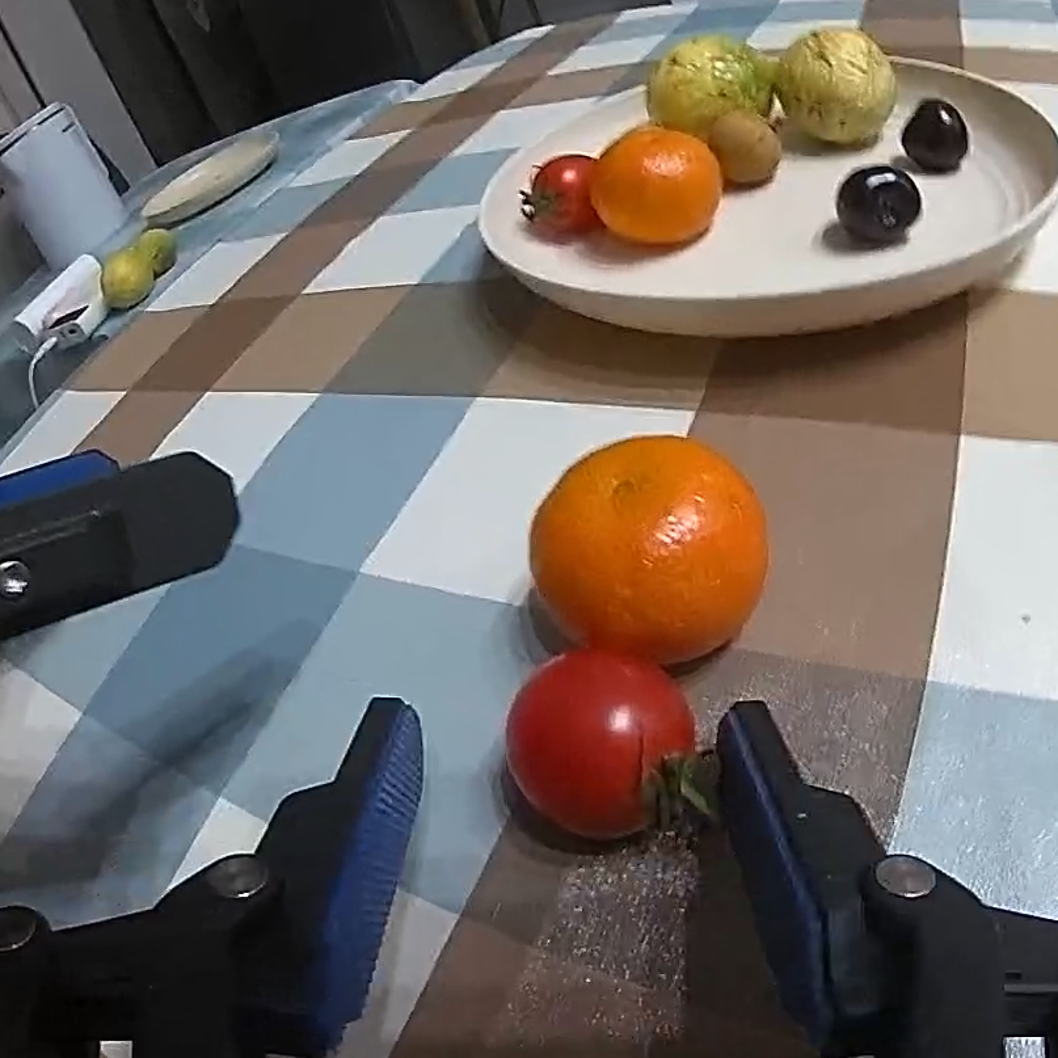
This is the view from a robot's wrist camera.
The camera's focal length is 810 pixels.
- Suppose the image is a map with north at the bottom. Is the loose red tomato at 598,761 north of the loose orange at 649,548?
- Yes.
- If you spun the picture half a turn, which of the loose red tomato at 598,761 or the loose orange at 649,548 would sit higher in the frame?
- The loose red tomato.
